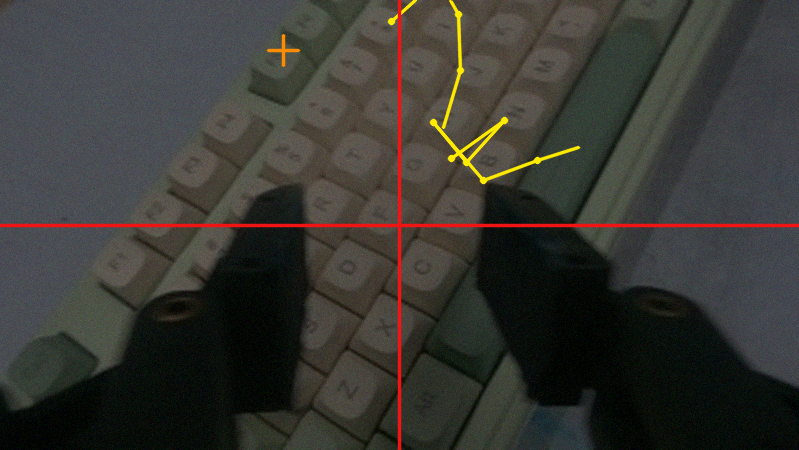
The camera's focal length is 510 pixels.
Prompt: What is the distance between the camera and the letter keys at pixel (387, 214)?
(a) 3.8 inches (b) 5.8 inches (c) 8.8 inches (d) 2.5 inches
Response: (b) 5.8 inches

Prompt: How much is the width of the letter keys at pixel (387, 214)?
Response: 0.7 inches

